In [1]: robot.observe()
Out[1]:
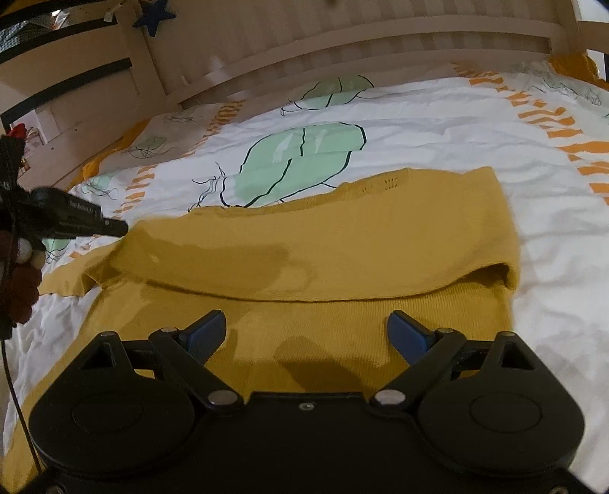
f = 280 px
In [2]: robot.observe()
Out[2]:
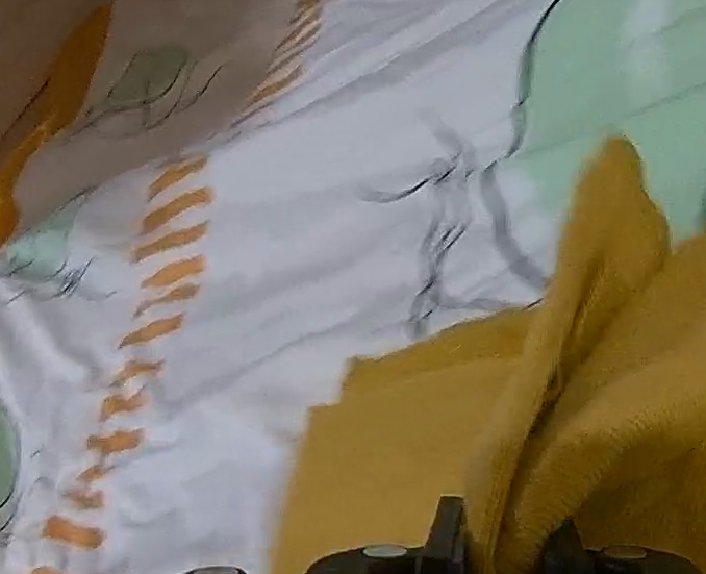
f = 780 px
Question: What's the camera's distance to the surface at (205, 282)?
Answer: roughly 546 millimeters

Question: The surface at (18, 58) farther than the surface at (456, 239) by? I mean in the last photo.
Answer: roughly 696 millimeters

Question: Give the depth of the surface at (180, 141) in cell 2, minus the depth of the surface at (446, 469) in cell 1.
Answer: 707 millimeters

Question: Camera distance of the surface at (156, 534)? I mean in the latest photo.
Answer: roughly 397 millimeters

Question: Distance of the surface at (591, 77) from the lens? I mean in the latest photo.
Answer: roughly 356 millimeters

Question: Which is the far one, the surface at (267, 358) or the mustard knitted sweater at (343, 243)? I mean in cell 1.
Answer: the mustard knitted sweater at (343, 243)

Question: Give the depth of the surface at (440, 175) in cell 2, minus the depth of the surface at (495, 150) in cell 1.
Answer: 161 millimeters

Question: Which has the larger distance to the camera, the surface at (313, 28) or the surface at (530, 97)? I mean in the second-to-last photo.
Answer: the surface at (313, 28)

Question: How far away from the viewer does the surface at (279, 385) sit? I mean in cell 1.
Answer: roughly 136 millimeters

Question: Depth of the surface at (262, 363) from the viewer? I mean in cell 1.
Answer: roughly 152 millimeters

